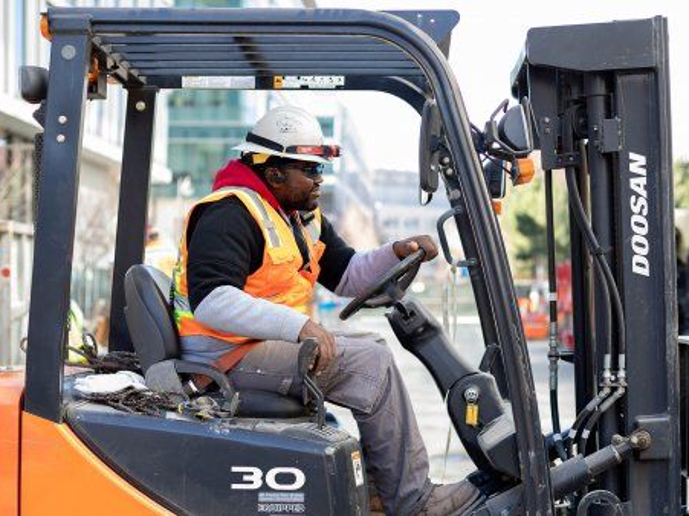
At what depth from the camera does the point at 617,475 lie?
14.0 feet

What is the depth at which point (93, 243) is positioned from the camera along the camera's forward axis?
1134 inches

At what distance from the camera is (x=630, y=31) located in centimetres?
413

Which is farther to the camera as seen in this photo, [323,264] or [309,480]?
[323,264]

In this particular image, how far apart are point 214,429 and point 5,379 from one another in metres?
0.86

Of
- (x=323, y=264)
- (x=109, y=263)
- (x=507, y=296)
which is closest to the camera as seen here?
(x=507, y=296)

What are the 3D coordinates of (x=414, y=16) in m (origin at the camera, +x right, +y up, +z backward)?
(0.24, 0.84, -4.27)

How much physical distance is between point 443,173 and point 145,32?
1043mm

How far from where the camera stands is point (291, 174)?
4.51m

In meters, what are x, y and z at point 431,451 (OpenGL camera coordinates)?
(0.78, -1.73, -10.93)

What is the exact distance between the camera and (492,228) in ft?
12.5

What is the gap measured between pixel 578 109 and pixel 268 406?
1515 millimetres

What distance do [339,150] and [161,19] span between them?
0.96 metres

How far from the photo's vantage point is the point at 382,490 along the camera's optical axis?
167 inches

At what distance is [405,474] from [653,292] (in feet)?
3.46

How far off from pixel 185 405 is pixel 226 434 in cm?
24

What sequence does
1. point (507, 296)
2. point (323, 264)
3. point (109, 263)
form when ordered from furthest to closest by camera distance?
point (109, 263)
point (323, 264)
point (507, 296)

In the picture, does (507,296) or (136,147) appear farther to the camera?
(136,147)

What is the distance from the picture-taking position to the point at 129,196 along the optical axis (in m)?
5.27

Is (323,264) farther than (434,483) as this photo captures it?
Yes

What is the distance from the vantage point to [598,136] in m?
4.26

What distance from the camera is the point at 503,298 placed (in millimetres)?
3786

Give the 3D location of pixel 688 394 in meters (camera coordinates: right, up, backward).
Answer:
(1.40, -0.56, -4.98)
